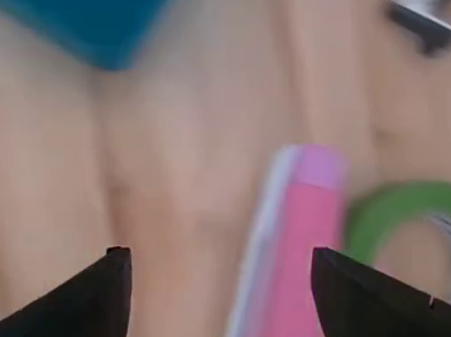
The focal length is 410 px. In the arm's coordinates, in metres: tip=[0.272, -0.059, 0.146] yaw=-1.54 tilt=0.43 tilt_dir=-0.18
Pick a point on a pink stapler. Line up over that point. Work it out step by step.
Pink stapler: at (277, 282)
Spot straight below the gripper: (181, 244)
Offset right in the image ≈ 0.046 m
Offset up in the image ≈ -0.017 m
Image right, in the arm's axes = (cos(yaw), sin(yaw)) = (cos(-1.54), sin(-1.54)) = (0.031, -1.000)
Image up, in the arm's axes = (-sin(yaw), cos(yaw)) = (1.000, 0.031)
Move = offset right × image right + offset up × image up = 0.046 × (0.031, -1.000) + (-0.017) × (1.000, 0.031) = (-0.016, -0.047) m
Target = tip + move = (0.272, -0.059) + (-0.016, -0.047) = (0.256, -0.106) m
Distance to move = √((-0.016)² + (-0.047)²) = 0.050 m
Already lined up (within 0.02 m)? 0.050 ≥ 0.02, so no
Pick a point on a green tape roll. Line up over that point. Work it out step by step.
Green tape roll: at (437, 240)
Spot straight below the gripper: (181, 244)
Offset right in the image ≈ 0.183 m
Offset up in the image ≈ 0.001 m
Image right, in the arm's axes = (cos(yaw), sin(yaw)) = (cos(-1.54), sin(-1.54)) = (0.031, -1.000)
Image up, in the arm's axes = (-sin(yaw), cos(yaw)) = (1.000, 0.031)
Move = offset right × image right + offset up × image up = 0.183 × (0.031, -1.000) + 0.001 × (1.000, 0.031) = (0.007, -0.183) m
Target = tip + move = (0.272, -0.059) + (0.007, -0.183) = (0.279, -0.242) m
Distance to move = √(0.007² + (-0.183)²) = 0.183 m
Already lined up (within 0.02 m)? 0.183 ≥ 0.02, so no
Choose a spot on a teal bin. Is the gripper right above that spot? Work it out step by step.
Teal bin: at (77, 4)
Spot straight below the gripper: (181, 244)
Offset right in the image ≈ -0.066 m
Offset up in the image ≈ 0.151 m
Image right, in the arm's axes = (cos(yaw), sin(yaw)) = (cos(-1.54), sin(-1.54)) = (0.031, -1.000)
Image up, in the arm's axes = (-sin(yaw), cos(yaw)) = (1.000, 0.031)
Move = offset right × image right + offset up × image up = -0.066 × (0.031, -1.000) + 0.151 × (1.000, 0.031) = (0.149, 0.071) m
Target = tip + move = (0.272, -0.059) + (0.149, 0.071) = (0.421, 0.012) m
Distance to move = √(0.149² + 0.071²) = 0.165 m
Lined up (within 0.02 m)? 0.165 ≥ 0.02, so no
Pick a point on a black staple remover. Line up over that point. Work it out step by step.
Black staple remover: at (427, 8)
Spot straight below the gripper: (181, 244)
Offset right in the image ≈ 0.167 m
Offset up in the image ≈ 0.160 m
Image right, in the arm's axes = (cos(yaw), sin(yaw)) = (cos(-1.54), sin(-1.54)) = (0.031, -1.000)
Image up, in the arm's axes = (-sin(yaw), cos(yaw)) = (1.000, 0.031)
Move = offset right × image right + offset up × image up = 0.167 × (0.031, -1.000) + 0.160 × (1.000, 0.031) = (0.165, -0.162) m
Target = tip + move = (0.272, -0.059) + (0.165, -0.162) = (0.437, -0.221) m
Distance to move = √(0.165² + (-0.162)²) = 0.231 m
Already lined up (within 0.02 m)? 0.231 ≥ 0.02, so no
